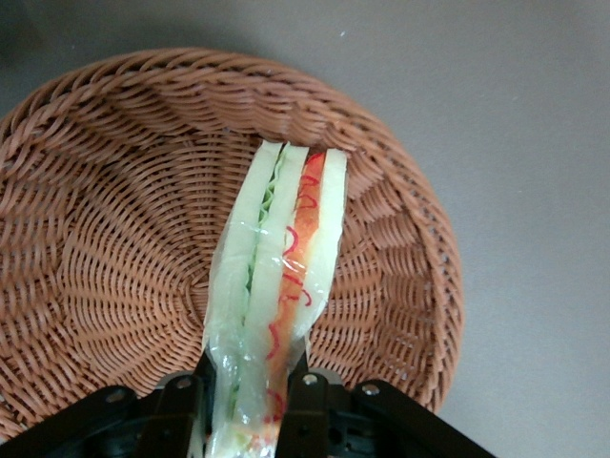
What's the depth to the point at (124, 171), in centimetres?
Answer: 22.6cm or so.
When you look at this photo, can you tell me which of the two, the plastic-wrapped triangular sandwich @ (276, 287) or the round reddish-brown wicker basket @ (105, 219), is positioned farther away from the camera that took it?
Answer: the round reddish-brown wicker basket
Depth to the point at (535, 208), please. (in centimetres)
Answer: Its depth is about 24.7cm.
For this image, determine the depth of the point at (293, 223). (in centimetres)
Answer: Roughly 15.0cm.
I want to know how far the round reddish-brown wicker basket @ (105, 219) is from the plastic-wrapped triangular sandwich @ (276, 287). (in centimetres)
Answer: Around 15.0cm.
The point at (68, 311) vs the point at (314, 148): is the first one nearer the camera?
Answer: no
